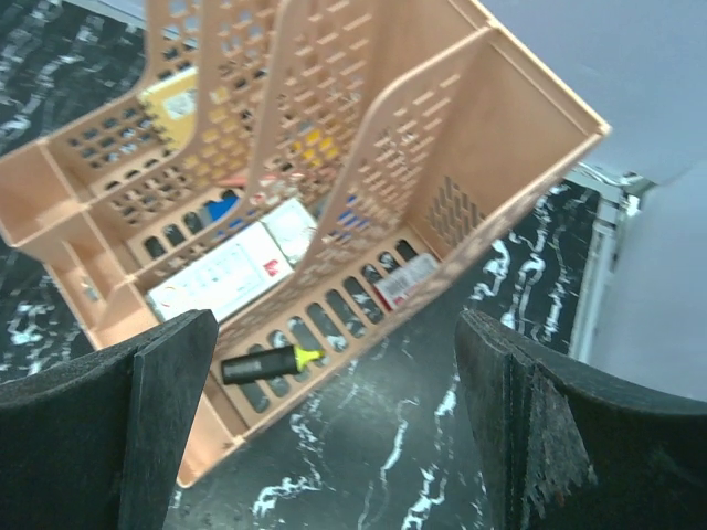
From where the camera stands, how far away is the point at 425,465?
415 mm

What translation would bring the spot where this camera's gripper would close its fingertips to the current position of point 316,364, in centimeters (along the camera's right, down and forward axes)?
(-3.0, 7.9, 28.3)

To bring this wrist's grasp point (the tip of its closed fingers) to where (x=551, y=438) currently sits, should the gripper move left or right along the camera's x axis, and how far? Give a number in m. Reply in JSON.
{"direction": "right", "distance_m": 0.046}

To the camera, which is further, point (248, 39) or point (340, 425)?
point (340, 425)

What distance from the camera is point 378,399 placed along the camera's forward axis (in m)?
0.431

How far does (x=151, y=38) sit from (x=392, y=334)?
13.93 inches

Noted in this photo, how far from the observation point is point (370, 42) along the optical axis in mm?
309

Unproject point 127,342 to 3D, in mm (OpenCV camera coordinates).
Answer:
(-56, 18, 106)

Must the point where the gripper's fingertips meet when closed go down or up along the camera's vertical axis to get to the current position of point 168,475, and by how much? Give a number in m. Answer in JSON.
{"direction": "down", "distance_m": 0.038}

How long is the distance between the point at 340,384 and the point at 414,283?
0.415 feet

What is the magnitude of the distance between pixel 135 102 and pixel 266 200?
0.166 metres

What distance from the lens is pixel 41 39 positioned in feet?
1.724

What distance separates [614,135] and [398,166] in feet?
1.079

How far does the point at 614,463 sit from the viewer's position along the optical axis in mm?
64

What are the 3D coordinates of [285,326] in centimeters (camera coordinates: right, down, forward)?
(-6.9, 5.8, 44.0)

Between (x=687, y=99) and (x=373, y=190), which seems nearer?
(x=373, y=190)

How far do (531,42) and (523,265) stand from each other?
0.231m

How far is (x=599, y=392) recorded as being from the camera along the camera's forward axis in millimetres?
76

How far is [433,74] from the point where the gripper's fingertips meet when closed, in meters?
0.152

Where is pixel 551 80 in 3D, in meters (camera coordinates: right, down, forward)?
(0.100, -0.096, 0.219)

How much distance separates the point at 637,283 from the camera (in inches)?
18.59

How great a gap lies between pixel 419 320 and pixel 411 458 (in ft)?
0.444

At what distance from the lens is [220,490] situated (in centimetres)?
39.5

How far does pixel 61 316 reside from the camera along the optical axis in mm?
430

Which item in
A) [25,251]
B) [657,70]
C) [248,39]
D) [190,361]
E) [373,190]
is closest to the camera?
[190,361]

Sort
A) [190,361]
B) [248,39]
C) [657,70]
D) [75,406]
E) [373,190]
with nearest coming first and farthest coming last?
1. [75,406]
2. [190,361]
3. [373,190]
4. [248,39]
5. [657,70]

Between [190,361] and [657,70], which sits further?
[657,70]
